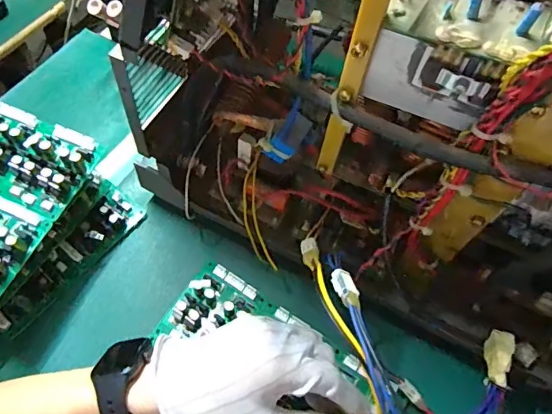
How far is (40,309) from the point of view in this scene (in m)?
0.410

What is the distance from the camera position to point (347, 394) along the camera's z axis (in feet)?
1.071

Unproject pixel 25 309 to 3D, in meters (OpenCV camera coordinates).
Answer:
(-0.237, 0.097, 0.405)

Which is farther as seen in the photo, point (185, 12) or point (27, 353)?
point (27, 353)

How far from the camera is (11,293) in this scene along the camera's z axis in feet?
1.305

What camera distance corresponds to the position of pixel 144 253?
449mm

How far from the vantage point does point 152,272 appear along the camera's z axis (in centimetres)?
44.2

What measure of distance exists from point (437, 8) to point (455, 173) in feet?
0.328

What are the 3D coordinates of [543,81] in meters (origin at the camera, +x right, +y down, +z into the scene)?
(0.120, -0.058, 0.232)

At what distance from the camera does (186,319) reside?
1.326 feet

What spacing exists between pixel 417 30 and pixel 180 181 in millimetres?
242

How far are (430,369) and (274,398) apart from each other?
0.162m

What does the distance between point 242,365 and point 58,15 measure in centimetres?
63.2

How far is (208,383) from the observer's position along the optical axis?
1.026ft

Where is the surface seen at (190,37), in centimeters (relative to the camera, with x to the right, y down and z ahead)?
(-6.1, -11.8, 31.0)

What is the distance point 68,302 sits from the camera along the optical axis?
420 mm

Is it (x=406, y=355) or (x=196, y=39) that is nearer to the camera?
(x=196, y=39)

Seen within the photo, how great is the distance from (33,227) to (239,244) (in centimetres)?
19.6

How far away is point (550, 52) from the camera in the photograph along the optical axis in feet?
0.730

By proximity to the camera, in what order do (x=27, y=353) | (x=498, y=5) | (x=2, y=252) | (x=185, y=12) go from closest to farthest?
(x=498, y=5) < (x=185, y=12) < (x=2, y=252) < (x=27, y=353)

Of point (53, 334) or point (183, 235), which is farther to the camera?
point (183, 235)

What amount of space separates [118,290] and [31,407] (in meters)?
0.129

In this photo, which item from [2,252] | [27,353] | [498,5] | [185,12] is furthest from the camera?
[27,353]
